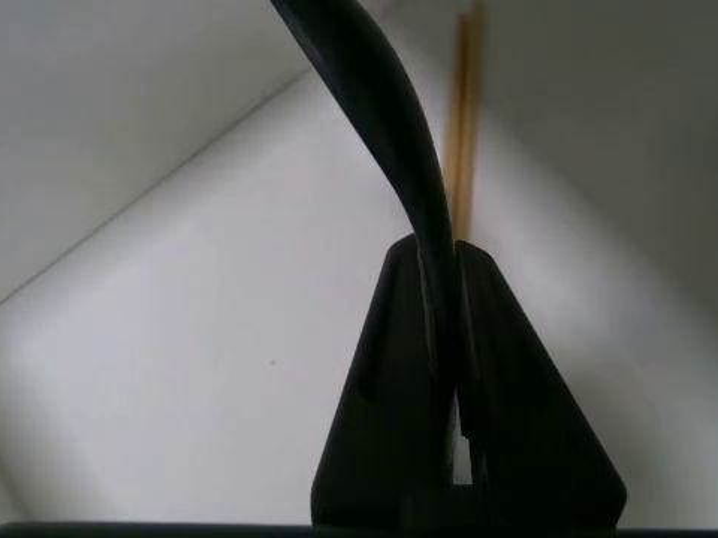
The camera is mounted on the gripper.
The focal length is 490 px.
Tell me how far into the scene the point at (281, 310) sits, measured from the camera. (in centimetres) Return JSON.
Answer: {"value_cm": 22.1}
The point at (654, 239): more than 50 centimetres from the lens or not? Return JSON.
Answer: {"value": false}
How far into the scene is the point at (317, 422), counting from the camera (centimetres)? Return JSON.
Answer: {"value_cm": 20.6}
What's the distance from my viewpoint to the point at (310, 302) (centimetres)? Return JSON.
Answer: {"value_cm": 22.0}
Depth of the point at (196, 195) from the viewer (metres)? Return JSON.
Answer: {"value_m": 0.241}
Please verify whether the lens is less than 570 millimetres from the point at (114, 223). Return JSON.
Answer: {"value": true}
